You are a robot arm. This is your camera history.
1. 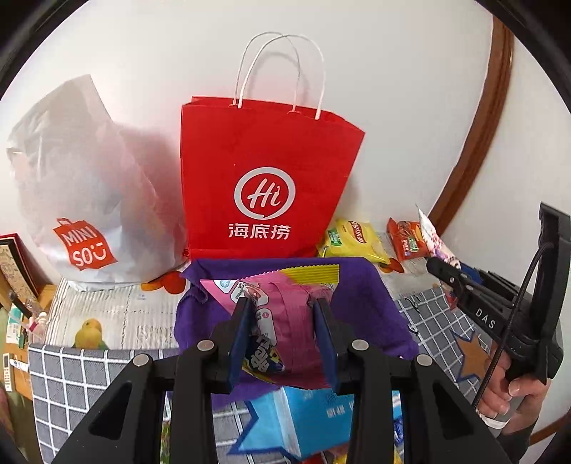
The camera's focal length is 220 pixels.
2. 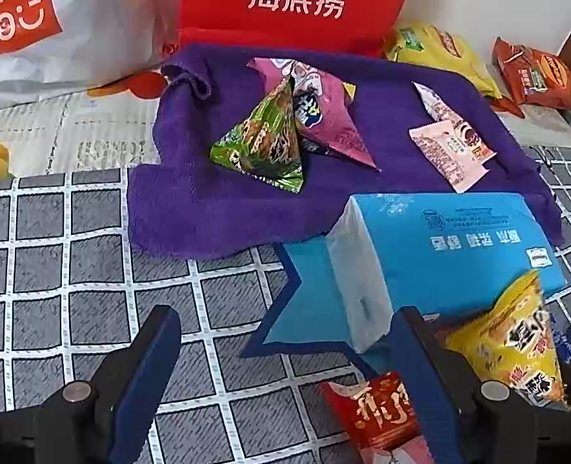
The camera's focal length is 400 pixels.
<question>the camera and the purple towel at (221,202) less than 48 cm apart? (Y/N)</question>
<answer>Y</answer>
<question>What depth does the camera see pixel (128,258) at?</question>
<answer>24.1 cm</answer>
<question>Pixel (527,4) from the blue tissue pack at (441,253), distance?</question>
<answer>54.8 cm</answer>
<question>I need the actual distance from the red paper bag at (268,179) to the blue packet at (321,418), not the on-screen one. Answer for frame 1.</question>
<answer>29.1 cm</answer>
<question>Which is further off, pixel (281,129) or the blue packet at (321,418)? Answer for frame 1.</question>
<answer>Pixel (281,129)</answer>
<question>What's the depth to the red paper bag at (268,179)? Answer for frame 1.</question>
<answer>27.6 cm</answer>
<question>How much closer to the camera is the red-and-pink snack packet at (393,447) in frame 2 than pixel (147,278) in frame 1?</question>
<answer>12.9 cm</answer>
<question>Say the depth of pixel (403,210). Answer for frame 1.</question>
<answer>54.5 cm</answer>
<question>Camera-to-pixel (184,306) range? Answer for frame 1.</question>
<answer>27.0 cm</answer>
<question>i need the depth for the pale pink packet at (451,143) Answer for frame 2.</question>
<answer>34.9 cm</answer>
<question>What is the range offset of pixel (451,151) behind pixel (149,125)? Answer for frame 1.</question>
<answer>16.8 cm</answer>
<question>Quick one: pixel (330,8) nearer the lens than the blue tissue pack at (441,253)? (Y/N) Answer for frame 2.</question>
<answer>N</answer>
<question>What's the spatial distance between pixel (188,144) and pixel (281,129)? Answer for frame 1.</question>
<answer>10.9 cm</answer>
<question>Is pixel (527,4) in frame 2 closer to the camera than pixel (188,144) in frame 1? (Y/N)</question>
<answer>N</answer>
